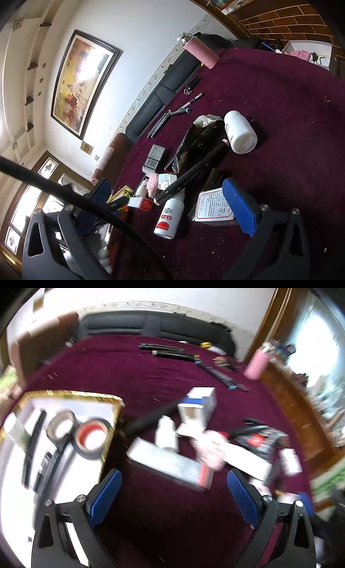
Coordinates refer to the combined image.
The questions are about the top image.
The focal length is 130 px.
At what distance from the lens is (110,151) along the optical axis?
1760 millimetres

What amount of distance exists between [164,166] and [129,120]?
181.9cm

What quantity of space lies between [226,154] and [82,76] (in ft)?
7.305

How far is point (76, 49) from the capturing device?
1308mm

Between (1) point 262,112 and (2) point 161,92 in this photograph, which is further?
(2) point 161,92

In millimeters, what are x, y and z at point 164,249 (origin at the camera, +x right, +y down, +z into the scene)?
(-2, 164, 153)

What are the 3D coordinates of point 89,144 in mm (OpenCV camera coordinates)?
(-1550, 55, 2363)

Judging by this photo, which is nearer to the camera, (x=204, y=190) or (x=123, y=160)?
(x=204, y=190)

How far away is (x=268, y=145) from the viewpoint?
0.116 metres

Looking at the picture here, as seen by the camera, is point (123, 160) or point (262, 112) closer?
point (262, 112)

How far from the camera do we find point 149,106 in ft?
5.282

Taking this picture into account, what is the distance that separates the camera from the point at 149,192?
267 millimetres

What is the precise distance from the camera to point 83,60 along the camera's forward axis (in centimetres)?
143.1

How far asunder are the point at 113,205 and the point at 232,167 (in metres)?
0.210

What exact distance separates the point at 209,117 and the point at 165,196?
0.141 metres

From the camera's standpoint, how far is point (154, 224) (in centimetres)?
21.6

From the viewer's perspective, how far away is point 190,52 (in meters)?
0.409
